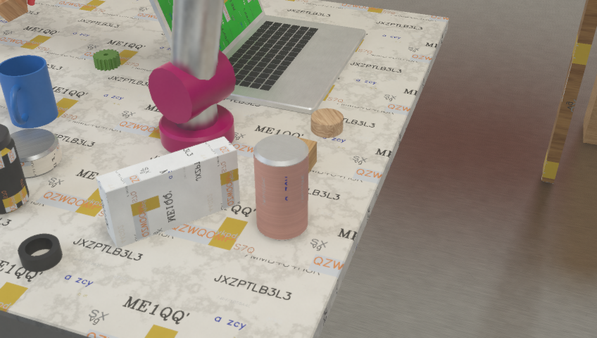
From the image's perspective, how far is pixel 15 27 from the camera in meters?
1.379

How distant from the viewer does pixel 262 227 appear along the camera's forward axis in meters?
0.854

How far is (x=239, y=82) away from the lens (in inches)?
45.96

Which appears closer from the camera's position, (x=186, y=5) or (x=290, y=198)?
(x=290, y=198)

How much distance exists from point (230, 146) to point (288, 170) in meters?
0.115

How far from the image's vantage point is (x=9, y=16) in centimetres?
118.6

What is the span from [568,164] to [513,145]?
0.188 metres

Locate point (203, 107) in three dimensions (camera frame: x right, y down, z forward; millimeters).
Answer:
(-135, -88, 969)

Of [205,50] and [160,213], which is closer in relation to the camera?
[160,213]

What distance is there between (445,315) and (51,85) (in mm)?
1101

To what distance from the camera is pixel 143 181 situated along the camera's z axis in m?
0.814

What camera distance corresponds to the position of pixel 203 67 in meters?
0.939

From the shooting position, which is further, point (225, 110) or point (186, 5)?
point (225, 110)

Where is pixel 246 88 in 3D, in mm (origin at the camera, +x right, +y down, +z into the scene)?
(-89, -136, 1151)

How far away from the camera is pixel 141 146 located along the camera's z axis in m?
1.031

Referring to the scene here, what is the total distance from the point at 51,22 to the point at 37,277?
75.7 centimetres

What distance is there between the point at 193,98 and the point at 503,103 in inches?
72.89

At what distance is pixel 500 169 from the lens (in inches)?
86.76

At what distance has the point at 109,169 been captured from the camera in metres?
0.982

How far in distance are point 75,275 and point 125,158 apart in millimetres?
244

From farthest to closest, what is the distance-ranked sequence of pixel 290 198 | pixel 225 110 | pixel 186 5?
1. pixel 225 110
2. pixel 186 5
3. pixel 290 198

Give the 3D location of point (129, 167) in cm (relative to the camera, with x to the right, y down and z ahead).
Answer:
(-20.7, -0.1, 83.3)

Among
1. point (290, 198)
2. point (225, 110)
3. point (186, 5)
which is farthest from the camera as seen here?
point (225, 110)
